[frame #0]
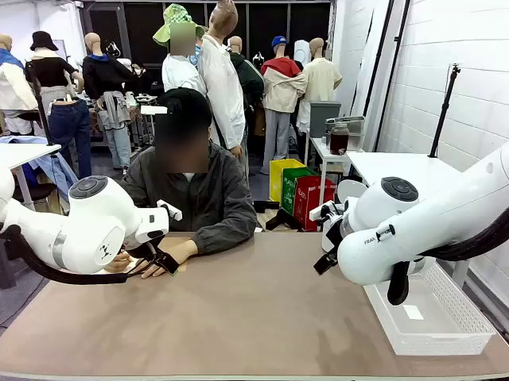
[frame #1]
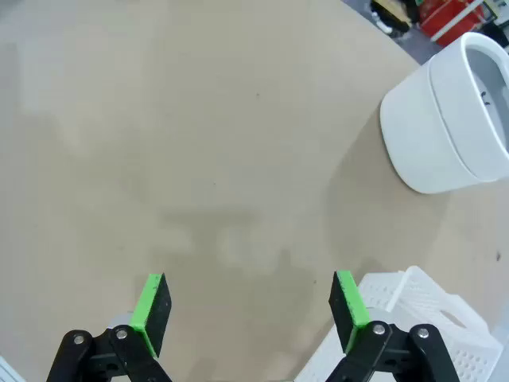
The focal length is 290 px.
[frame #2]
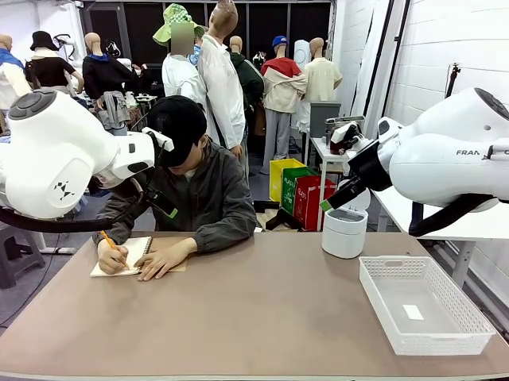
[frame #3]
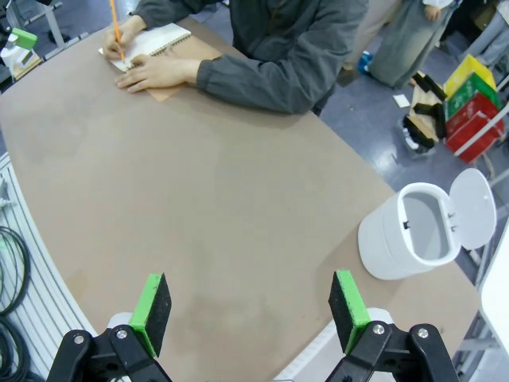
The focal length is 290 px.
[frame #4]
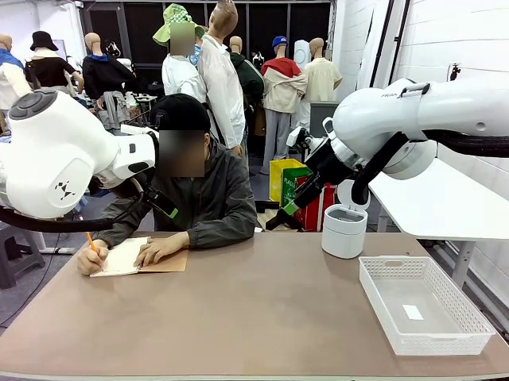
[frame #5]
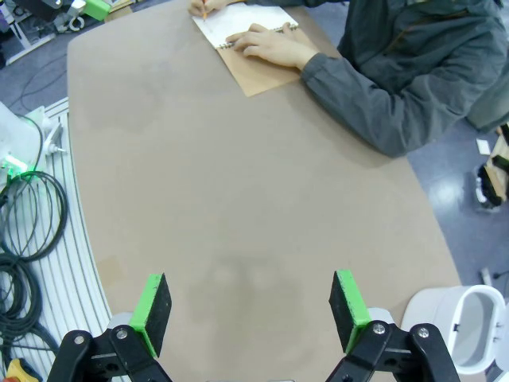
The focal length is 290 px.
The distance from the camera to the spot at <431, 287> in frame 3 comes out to 479 mm.
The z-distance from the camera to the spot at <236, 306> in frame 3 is 432 mm.
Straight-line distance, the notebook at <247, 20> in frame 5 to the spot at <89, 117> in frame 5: 410 mm.
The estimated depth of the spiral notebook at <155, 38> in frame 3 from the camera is 639 mm.
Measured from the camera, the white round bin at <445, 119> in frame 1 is 194 mm away.
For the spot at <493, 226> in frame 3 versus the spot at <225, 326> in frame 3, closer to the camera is the spot at <493, 226> in frame 3.
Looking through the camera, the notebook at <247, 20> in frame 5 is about 581 mm away.
